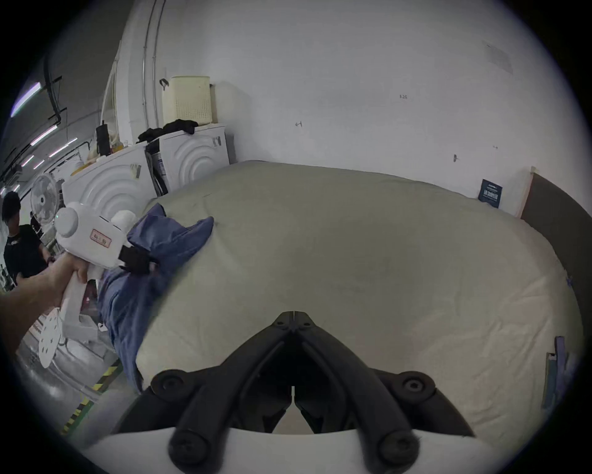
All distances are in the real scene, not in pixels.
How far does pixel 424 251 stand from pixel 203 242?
1.654 ft

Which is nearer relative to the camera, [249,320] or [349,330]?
[349,330]

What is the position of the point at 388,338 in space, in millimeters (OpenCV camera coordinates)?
(122, 133, 186)

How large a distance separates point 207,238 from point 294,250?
22.3 centimetres

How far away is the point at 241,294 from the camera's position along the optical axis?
0.264 metres

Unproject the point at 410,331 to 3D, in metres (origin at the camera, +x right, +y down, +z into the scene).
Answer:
(0.158, 0.130, 0.186)

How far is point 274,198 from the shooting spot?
1.859ft

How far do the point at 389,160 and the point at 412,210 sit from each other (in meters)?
0.561

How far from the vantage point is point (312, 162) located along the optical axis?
3.638ft

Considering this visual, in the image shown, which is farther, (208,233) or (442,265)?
(208,233)

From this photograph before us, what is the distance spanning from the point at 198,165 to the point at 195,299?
1.111 meters

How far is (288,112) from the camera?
981mm

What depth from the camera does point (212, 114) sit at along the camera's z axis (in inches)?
48.37

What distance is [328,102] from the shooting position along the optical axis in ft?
2.747

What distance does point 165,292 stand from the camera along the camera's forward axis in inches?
10.47

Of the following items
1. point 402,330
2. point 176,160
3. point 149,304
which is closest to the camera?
point 402,330

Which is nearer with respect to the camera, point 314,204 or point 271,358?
point 271,358

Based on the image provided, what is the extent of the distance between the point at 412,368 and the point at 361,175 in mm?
838

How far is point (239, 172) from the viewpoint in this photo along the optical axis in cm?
95.2

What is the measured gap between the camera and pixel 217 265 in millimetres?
320

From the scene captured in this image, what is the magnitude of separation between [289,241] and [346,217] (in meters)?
0.173

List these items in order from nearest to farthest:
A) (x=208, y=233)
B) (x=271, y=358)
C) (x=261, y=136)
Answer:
(x=271, y=358)
(x=208, y=233)
(x=261, y=136)

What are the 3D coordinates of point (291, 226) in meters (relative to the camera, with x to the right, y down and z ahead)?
(-0.010, -0.027, 0.420)
